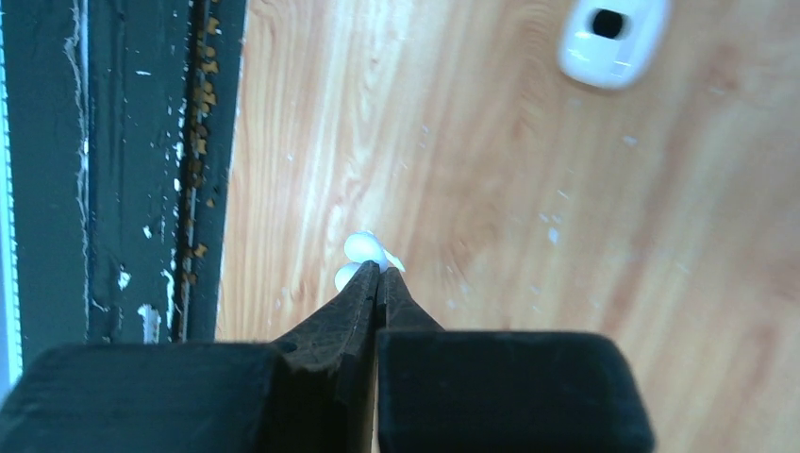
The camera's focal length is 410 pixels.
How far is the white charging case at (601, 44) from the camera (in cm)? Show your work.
Real size ~ 4.8 cm
Opposite edges: (560, 44), (658, 44)
Apparent size = 658 - 560 = 98 px
Distance = focal length * real size / apparent size = 410 * 4.8 / 98 = 20.1 cm
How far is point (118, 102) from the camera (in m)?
0.260
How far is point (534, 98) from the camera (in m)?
0.235
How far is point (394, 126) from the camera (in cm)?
24.7
